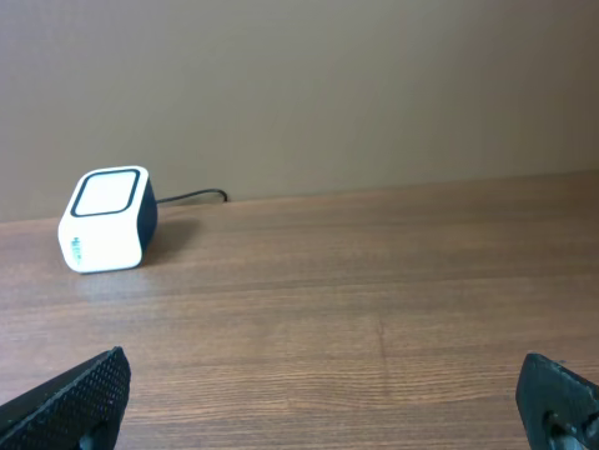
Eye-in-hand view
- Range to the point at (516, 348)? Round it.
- Roughly 32 centimeters.
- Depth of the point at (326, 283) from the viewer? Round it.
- Roughly 42 centimeters.
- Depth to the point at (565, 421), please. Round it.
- Roughly 7 centimeters.
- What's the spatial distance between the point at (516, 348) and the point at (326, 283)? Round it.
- Roughly 19 centimeters.
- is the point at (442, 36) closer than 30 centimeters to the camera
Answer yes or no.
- No.
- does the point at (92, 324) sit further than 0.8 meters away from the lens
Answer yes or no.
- No.
